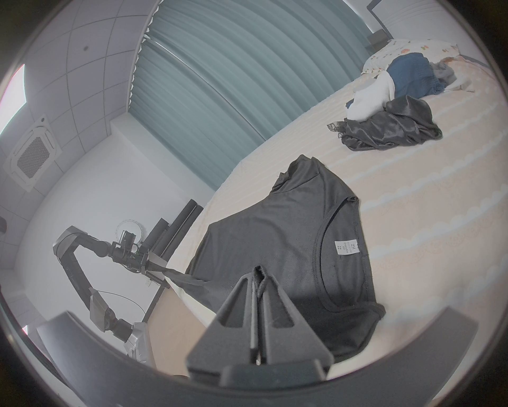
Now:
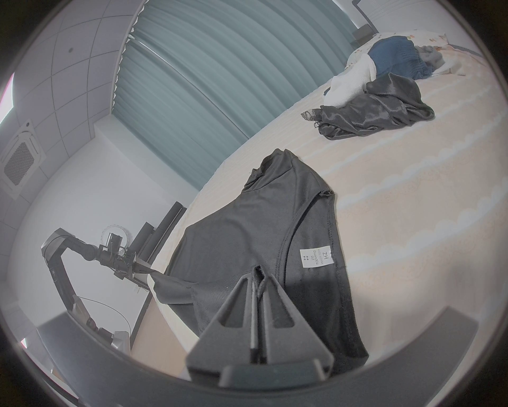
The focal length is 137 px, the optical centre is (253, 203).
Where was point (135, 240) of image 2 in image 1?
[150, 236]
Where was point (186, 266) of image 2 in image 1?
[215, 260]
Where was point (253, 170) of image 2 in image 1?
[281, 174]
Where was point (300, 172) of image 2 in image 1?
[328, 179]
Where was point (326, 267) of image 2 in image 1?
[353, 255]
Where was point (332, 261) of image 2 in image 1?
[358, 251]
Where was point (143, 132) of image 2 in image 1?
[160, 131]
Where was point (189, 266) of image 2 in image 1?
[218, 260]
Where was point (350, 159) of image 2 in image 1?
[371, 170]
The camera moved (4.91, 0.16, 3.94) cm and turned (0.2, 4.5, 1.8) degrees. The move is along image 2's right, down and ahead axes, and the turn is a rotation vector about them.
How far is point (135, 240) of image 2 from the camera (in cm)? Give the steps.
In image 1: (150, 236)
Lens distortion: too large to triangulate
Depth by eye ≈ 174.5 cm
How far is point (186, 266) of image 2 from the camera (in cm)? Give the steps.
In image 1: (215, 260)
Lens distortion: too large to triangulate
Depth by eye ≈ 35.2 cm
